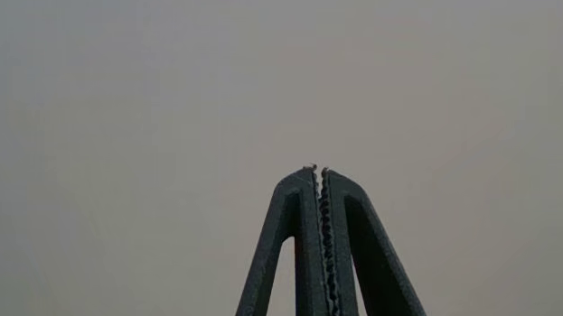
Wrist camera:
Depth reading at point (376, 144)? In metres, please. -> It's 0.528 m away.
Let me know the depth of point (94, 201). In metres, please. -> 0.558 m or so.
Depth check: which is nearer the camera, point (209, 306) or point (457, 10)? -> Point (457, 10).
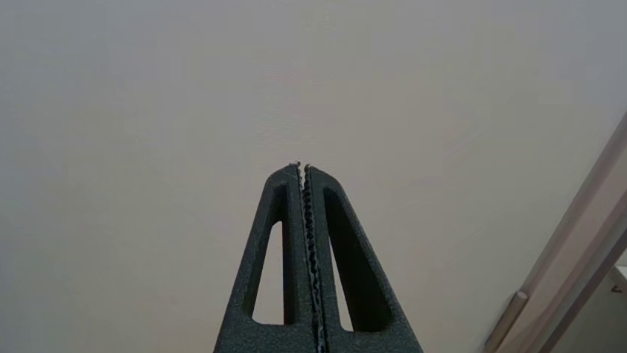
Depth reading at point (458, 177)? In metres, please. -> It's 0.568 m away.
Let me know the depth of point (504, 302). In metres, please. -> 0.695 m or so.
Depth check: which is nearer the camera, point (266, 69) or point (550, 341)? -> Point (266, 69).
